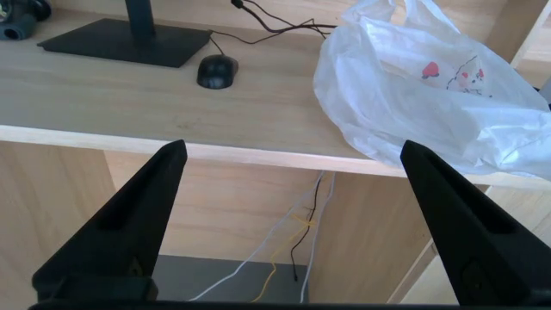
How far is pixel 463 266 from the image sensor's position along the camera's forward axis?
87mm

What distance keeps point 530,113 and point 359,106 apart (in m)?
0.14

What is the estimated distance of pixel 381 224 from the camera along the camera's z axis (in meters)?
0.56

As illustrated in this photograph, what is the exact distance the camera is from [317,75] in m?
0.36

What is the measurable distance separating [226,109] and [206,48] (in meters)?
0.25

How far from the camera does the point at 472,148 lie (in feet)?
0.66

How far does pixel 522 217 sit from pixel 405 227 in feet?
0.52

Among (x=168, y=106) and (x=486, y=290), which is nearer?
(x=486, y=290)

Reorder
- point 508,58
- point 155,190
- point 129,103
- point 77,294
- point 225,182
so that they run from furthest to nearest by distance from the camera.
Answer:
point 225,182, point 508,58, point 129,103, point 155,190, point 77,294

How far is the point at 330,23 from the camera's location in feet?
2.28

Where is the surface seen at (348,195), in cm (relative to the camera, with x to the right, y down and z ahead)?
(20.4, 8.6, 76.4)

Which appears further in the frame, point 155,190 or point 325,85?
point 325,85

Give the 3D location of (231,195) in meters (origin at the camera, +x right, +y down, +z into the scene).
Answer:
(-0.148, 0.112, 0.994)

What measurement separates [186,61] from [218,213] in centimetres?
69.0

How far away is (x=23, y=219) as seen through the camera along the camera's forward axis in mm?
654

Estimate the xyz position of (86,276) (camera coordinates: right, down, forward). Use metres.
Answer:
(-0.043, 0.026, 0.064)

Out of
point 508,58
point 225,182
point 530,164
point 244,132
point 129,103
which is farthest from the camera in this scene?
point 225,182

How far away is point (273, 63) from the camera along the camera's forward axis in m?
0.52

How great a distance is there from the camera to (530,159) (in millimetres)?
211

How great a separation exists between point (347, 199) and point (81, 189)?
0.77 metres

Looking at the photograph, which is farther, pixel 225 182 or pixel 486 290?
pixel 225 182

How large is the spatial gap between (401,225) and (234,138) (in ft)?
1.16

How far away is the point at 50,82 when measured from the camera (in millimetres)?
369
